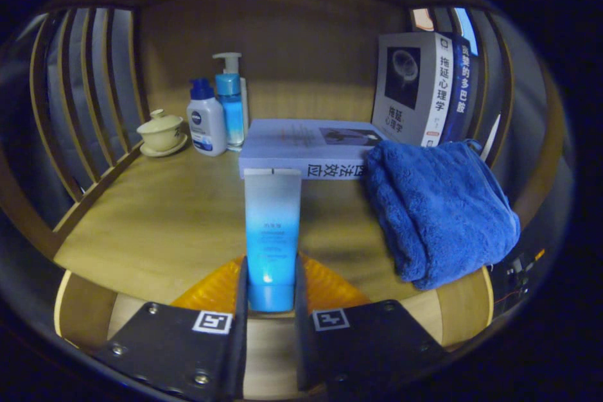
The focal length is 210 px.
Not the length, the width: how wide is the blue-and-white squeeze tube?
It measures about 3.1cm.
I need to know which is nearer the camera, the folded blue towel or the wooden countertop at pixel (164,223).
Closer: the folded blue towel
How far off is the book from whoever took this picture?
Depth: 28.3cm.
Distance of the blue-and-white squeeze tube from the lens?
Close to 12.3cm.
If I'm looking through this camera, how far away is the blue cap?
26.7cm or so.
